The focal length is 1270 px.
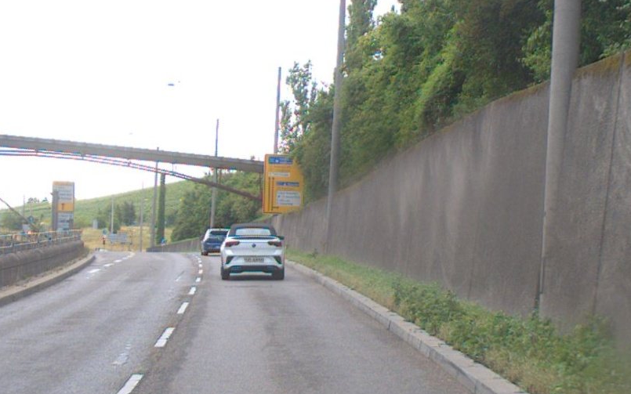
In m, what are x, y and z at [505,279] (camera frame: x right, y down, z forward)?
(2.76, 1.14, 18.37)

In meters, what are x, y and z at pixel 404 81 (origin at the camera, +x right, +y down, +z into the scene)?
(2.91, -3.55, 40.95)

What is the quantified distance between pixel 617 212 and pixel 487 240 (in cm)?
697

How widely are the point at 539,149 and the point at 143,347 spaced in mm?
5906

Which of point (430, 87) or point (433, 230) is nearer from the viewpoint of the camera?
point (433, 230)

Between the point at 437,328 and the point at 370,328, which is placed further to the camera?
the point at 370,328

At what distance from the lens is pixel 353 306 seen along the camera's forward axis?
24792 mm

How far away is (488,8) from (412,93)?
15.5 m

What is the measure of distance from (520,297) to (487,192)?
3545 millimetres

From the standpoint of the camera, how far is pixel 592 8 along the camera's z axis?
19.2m

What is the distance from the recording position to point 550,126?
55.1 feet

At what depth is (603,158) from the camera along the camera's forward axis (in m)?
14.0

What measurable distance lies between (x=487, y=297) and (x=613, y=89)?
616 cm

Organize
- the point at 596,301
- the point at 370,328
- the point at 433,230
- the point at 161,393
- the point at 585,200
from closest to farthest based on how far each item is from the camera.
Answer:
the point at 161,393 → the point at 596,301 → the point at 585,200 → the point at 370,328 → the point at 433,230

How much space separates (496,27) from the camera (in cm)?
2741

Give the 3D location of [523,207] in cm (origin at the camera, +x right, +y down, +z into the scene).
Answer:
(293, 15, 1780)

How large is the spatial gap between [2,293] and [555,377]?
1674cm

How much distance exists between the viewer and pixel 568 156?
15673 millimetres

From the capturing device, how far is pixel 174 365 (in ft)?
46.3

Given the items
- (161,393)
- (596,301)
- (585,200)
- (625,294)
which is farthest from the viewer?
(585,200)

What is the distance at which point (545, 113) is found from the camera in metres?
17.3

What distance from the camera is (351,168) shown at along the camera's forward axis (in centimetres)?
5329

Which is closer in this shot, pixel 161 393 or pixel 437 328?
pixel 161 393
